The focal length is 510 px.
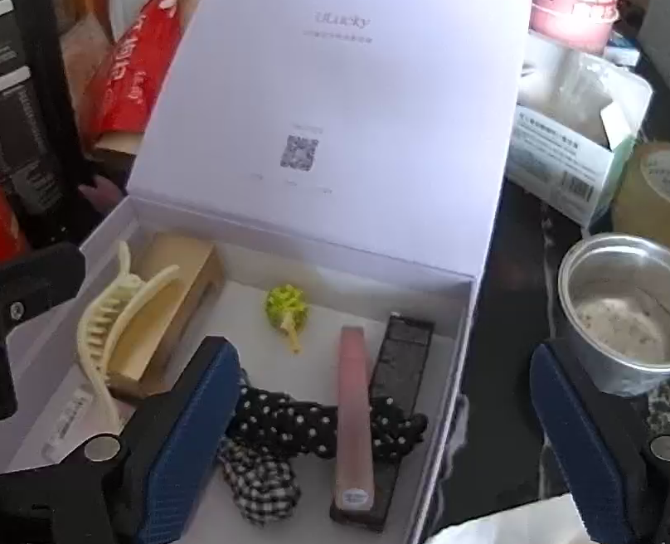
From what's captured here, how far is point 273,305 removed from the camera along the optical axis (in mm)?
290

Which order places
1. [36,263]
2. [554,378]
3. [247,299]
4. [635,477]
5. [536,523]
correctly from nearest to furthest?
1. [635,477]
2. [554,378]
3. [36,263]
4. [536,523]
5. [247,299]

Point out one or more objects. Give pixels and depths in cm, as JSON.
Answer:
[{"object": "gold box", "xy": [177, 276], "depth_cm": 28.3}, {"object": "green ball pin", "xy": [288, 305], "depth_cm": 28.6}, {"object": "steel cup", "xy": [632, 313], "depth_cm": 28.7}, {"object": "black box", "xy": [404, 363], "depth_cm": 26.2}, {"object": "pink tube", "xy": [354, 413], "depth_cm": 21.2}, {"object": "white gift box", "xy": [437, 438], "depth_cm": 20.9}]

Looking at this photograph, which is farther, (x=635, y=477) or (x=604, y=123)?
(x=604, y=123)

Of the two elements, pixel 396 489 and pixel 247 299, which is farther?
pixel 247 299

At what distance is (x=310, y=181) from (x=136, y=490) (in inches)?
8.65

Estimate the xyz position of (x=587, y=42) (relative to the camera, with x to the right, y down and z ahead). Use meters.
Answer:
(0.194, -0.174, 0.331)

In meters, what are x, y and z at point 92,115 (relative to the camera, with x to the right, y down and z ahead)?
(-0.184, -0.110, 0.338)

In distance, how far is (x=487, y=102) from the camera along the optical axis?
0.258 meters

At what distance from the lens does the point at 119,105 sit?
1.044 feet

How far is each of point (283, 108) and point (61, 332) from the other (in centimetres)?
18.8

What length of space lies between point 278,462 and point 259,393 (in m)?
0.033

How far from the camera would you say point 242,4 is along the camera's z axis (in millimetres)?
304

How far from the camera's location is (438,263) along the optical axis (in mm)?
257

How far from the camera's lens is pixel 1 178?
308 millimetres

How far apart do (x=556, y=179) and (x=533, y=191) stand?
0.028 meters

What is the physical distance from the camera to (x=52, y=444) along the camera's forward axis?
235 mm

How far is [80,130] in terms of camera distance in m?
0.356
